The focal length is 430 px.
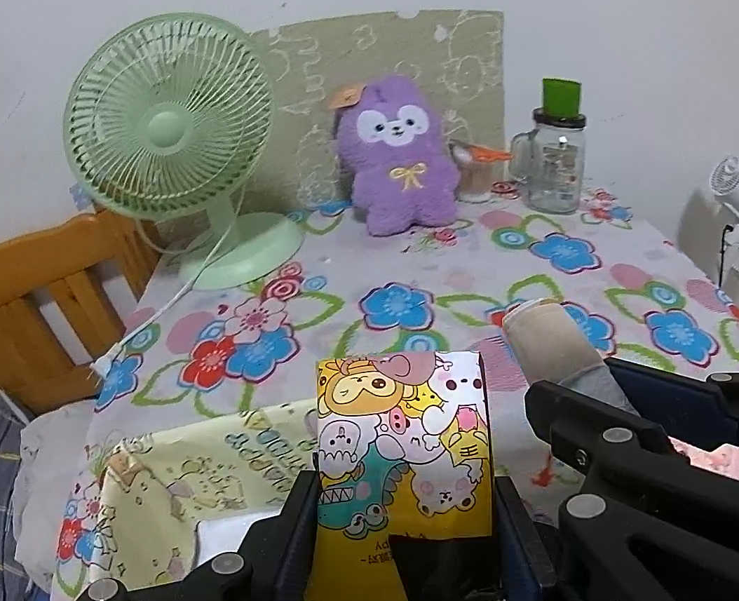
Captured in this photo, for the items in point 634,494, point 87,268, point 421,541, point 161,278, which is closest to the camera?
point 634,494

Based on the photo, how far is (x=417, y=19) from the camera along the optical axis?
20.41 inches

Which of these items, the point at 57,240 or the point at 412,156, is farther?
the point at 57,240

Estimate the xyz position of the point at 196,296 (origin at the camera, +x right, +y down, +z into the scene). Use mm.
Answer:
(-212, -10, 501)

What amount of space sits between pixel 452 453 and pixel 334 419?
1.28 inches

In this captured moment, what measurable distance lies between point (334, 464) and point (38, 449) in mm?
617

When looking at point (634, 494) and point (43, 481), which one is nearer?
point (634, 494)

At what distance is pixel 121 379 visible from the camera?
1.307ft

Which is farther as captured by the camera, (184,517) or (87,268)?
(87,268)

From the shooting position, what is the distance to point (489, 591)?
3.18 inches

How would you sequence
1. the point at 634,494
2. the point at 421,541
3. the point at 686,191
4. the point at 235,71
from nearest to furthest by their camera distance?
the point at 634,494, the point at 421,541, the point at 235,71, the point at 686,191

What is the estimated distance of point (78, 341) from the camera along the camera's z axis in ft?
2.278

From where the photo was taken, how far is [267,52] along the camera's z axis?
0.520m

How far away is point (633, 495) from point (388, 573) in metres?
0.056

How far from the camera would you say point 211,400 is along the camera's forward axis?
0.358 meters

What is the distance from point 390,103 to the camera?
0.538 m

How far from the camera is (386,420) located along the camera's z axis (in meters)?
0.111

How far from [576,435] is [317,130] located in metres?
0.595

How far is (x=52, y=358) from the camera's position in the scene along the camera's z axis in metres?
0.688

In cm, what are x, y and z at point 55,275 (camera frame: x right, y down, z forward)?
(-53.5, -6.8, 59.6)

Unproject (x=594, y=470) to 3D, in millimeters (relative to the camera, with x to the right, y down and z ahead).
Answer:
(46, 34, 74)

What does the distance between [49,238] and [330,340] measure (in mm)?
533

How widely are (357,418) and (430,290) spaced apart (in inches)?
13.35
